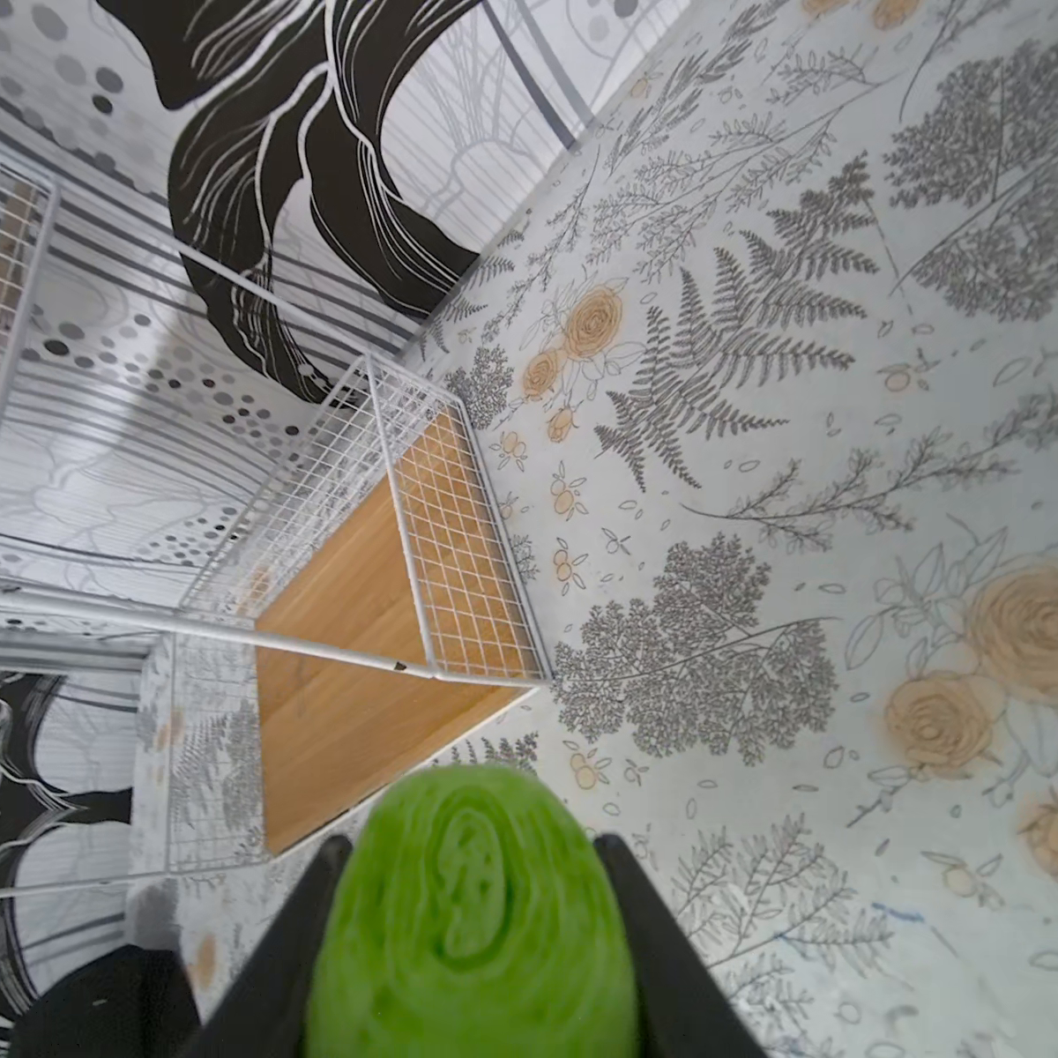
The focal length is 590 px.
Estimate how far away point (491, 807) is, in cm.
8.7
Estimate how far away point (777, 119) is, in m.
0.279
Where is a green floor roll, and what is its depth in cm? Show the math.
Position in the image: (472, 957)
Endpoints: (331, 912), (619, 912)
Size in the image = 619 - 331 = 288 px
Real size ~ 3.7 cm
Depth = focal length * real size / size in the image = 590 * 3.7 / 288 = 7.6 cm
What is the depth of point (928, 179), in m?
0.226
